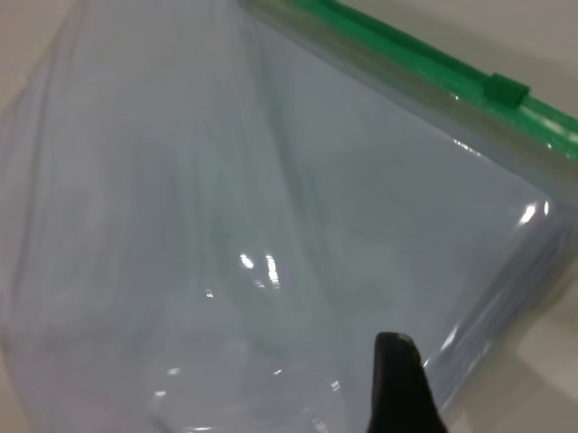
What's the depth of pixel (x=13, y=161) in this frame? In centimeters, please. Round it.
35 cm

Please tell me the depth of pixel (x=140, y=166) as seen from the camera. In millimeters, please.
286 mm

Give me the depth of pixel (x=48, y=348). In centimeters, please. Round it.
29 cm

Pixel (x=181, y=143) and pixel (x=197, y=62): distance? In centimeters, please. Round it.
4 cm

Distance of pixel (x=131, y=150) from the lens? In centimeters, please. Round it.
29 cm

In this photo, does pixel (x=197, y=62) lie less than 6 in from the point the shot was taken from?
No

